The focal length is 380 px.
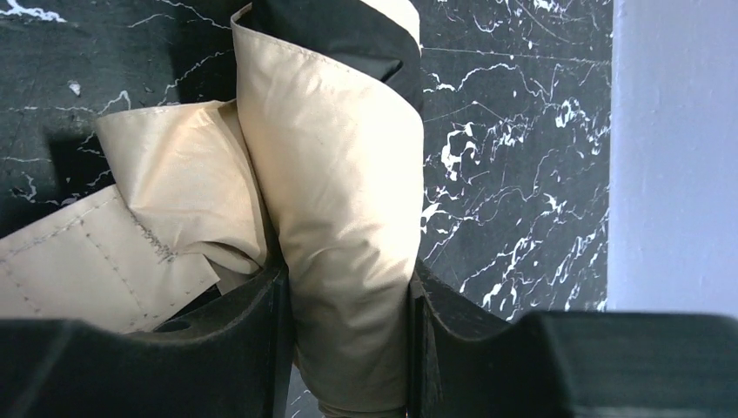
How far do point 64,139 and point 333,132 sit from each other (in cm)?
7.4

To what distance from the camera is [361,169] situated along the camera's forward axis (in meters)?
0.103

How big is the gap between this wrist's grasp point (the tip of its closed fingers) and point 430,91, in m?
0.116

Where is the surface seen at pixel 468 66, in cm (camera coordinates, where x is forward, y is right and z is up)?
(24.0, 6.3, 9.3)

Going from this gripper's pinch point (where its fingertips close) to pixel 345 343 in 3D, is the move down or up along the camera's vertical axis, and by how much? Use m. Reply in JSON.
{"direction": "down", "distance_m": 0.021}

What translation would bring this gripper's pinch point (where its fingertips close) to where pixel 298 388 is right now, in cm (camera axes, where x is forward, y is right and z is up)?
(1.6, -2.3, -6.0)

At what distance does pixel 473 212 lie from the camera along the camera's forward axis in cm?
26.0

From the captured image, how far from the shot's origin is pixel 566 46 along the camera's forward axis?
35.7 centimetres

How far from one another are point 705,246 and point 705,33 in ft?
0.845

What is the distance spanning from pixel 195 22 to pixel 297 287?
0.304 ft

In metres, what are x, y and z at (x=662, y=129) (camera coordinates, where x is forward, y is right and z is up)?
(0.478, 0.375, 0.107)

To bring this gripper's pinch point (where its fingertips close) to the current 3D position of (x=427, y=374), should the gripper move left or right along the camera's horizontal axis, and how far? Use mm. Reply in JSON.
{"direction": "right", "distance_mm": 22}

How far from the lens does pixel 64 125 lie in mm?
102

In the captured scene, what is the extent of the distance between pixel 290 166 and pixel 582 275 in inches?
18.05

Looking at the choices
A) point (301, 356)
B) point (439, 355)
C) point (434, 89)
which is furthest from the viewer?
point (434, 89)

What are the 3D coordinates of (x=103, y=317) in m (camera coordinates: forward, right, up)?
(0.099, -0.070, -0.028)

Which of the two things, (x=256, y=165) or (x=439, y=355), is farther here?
(x=256, y=165)

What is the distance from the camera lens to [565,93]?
365mm

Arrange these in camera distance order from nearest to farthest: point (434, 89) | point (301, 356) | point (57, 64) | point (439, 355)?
point (439, 355)
point (57, 64)
point (301, 356)
point (434, 89)

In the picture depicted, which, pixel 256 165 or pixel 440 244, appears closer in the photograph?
pixel 256 165

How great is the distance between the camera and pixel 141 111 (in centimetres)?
9.7

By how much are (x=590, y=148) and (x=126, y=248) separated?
473 mm

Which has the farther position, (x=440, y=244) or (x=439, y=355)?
(x=440, y=244)

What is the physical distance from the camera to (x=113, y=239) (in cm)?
9.9

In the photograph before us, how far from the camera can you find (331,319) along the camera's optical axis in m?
0.112

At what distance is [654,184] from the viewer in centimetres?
49.9

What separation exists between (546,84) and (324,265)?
1.012 feet
